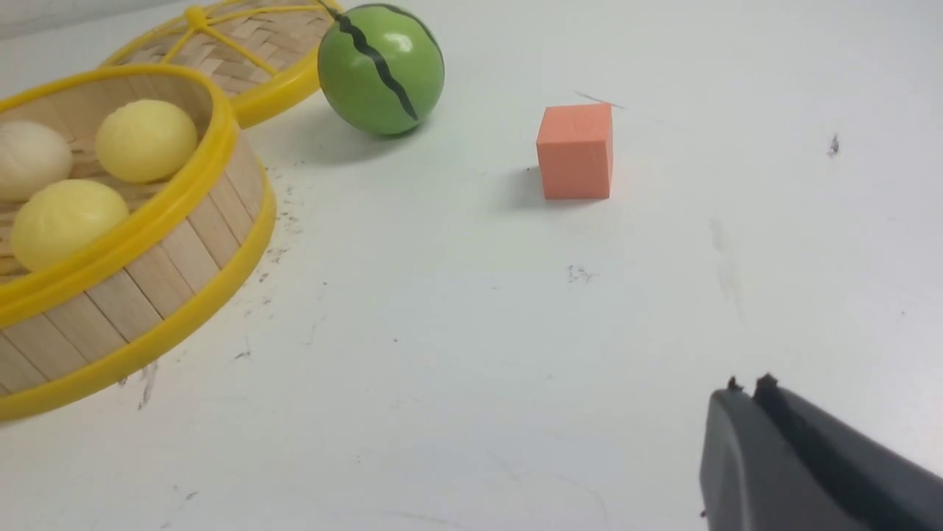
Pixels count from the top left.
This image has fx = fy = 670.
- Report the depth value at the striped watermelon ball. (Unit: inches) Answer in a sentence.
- I'd say 14.5 inches.
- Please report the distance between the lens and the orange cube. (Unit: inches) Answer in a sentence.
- It's roughly 12.7 inches from the lens.
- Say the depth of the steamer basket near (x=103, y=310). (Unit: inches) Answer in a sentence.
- It's roughly 11.8 inches from the lens.
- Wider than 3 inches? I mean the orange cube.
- No
